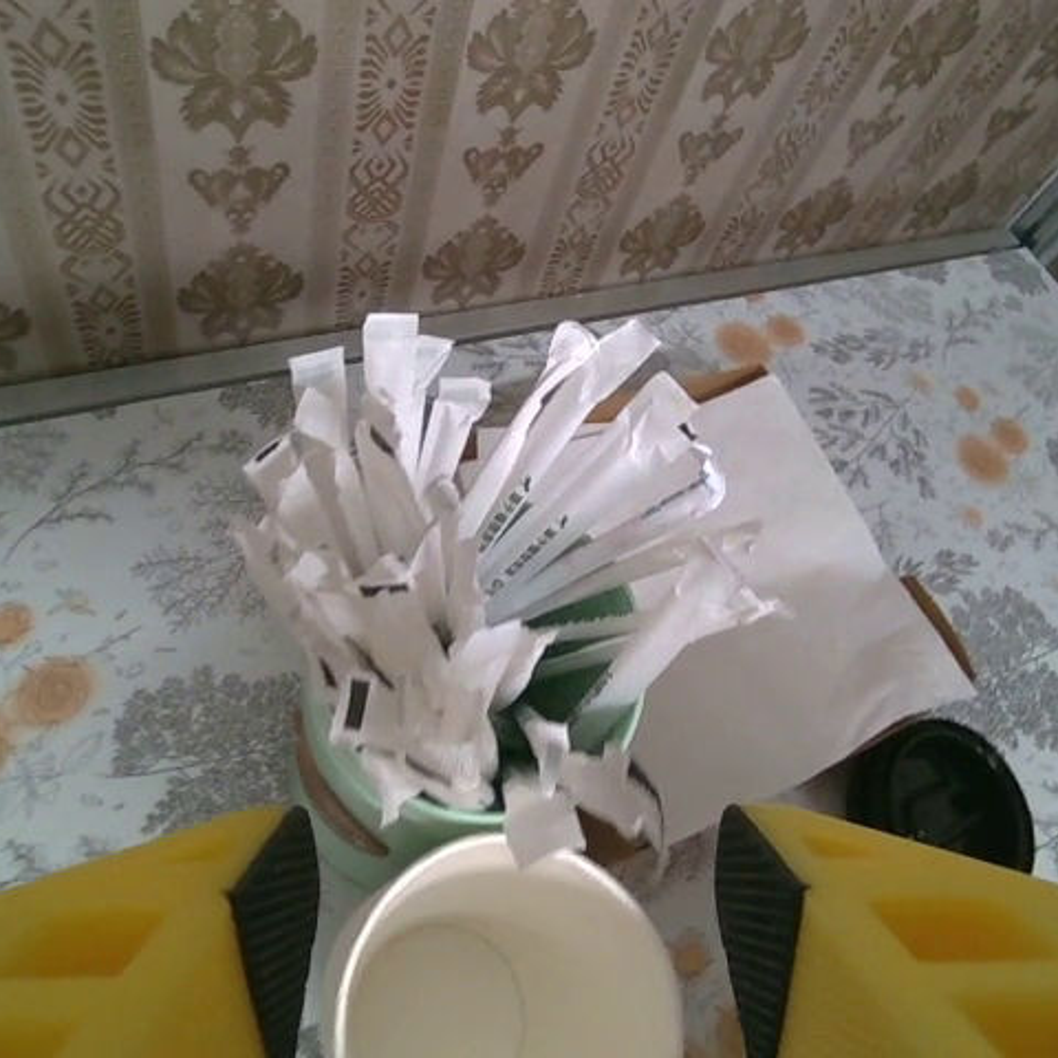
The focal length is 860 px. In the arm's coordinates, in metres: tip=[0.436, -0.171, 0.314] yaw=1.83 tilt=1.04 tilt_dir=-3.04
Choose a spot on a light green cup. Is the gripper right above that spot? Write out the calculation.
Light green cup: at (369, 854)
Going straight down, the gripper lands at: (375, 978)
Gap right in the image ≈ 0.003 m
Gap up in the image ≈ 0.046 m
Image right, in the arm's axes = (cos(yaw), sin(yaw)) = (cos(1.83), sin(1.83)) = (-0.256, 0.967)
Image up, in the arm's axes = (-sin(yaw), cos(yaw)) = (-0.967, -0.256)
Move = gap right · image right + gap up · image up = 0.003 · (-0.256, 0.967) + 0.046 · (-0.967, -0.256) = (-0.045, -0.009) m
Goal = tip + move = (0.436, -0.171) + (-0.045, -0.009) = (0.391, -0.180) m
Distance to move = √((-0.045)² + (-0.009)²) = 0.046 m
Lined up (within 0.02 m)? 0.046 ≥ 0.02, so no
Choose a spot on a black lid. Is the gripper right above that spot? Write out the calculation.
Black lid: at (937, 787)
Going straight down, the gripper lands at: (375, 978)
Gap right in the image ≈ 0.287 m
Gap up in the image ≈ 0.098 m
Image right, in the arm's axes = (cos(yaw), sin(yaw)) = (cos(1.83), sin(1.83)) = (-0.256, 0.967)
Image up, in the arm's axes = (-sin(yaw), cos(yaw)) = (-0.967, -0.256)
Move = gap right · image right + gap up · image up = 0.287 · (-0.256, 0.967) + 0.098 · (-0.967, -0.256) = (-0.168, 0.252) m
Goal = tip + move = (0.436, -0.171) + (-0.168, 0.252) = (0.268, 0.081) m
Distance to move = √((-0.168)² + 0.252²) = 0.303 m
Lined up (within 0.02 m)? 0.303 ≥ 0.02, so no
